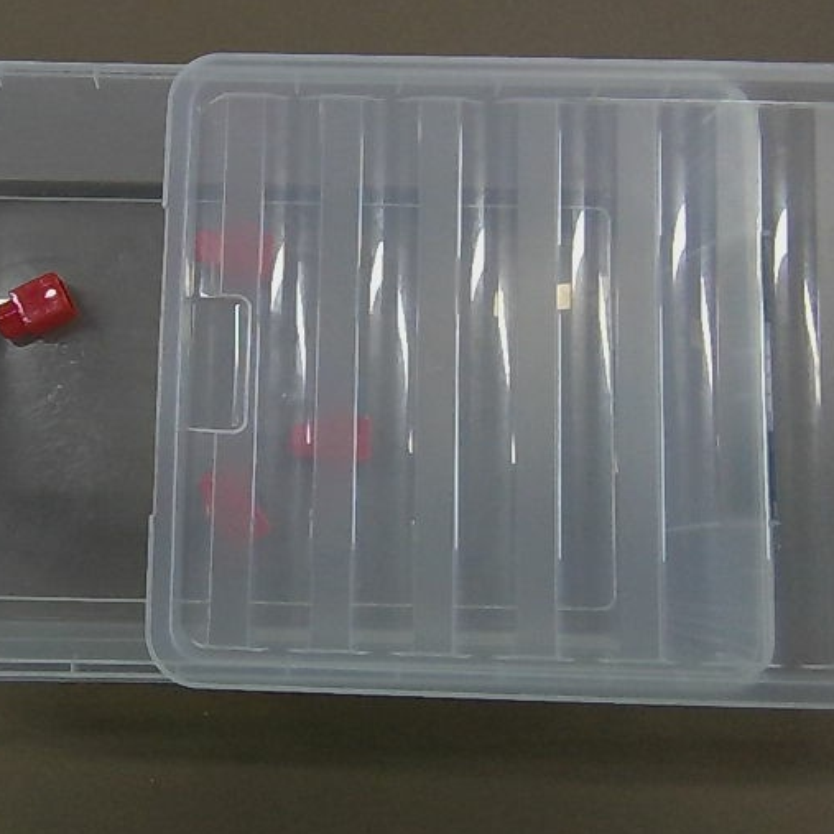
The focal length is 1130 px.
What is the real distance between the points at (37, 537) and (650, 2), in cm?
63.5
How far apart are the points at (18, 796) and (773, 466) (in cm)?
56.6
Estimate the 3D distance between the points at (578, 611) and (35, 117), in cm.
54.8
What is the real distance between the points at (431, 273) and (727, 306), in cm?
18.2
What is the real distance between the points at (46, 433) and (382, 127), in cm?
34.2
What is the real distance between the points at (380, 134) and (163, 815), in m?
0.505
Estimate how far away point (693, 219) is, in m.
0.697
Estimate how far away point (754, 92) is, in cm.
68.9
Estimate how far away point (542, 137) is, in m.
0.698
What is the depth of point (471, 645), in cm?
66.8
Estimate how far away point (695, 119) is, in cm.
70.7
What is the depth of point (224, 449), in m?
0.679
